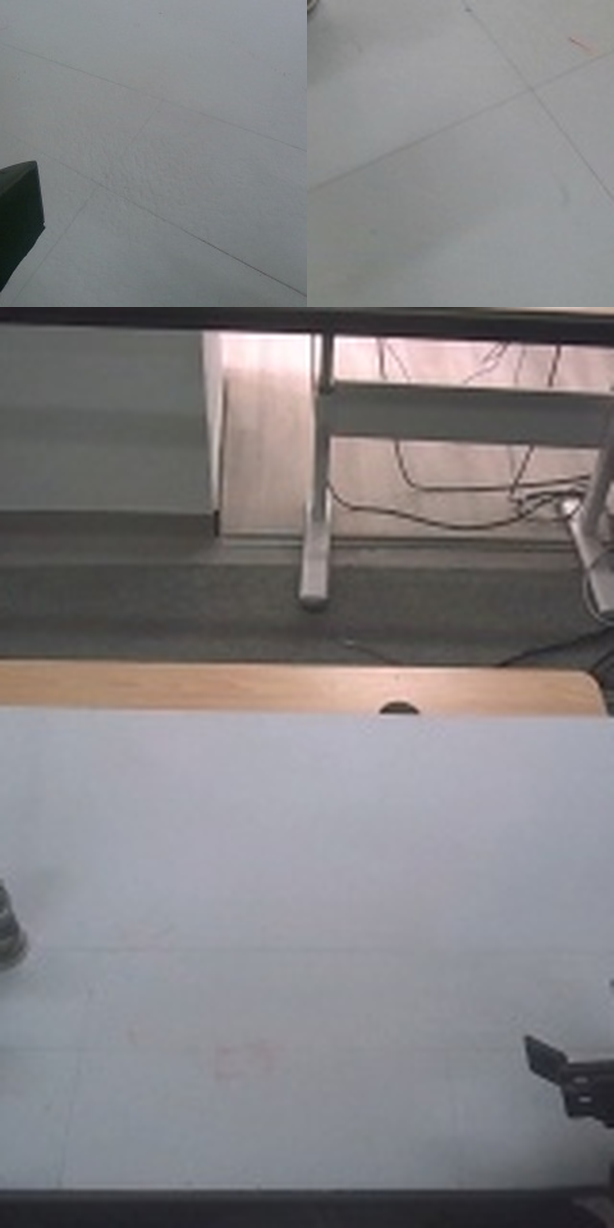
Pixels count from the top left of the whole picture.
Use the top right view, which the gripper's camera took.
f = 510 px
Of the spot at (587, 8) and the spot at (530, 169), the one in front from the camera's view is the spot at (530, 169).
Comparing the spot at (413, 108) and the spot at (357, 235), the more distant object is the spot at (413, 108).
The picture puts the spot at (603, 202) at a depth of 21.9 cm.
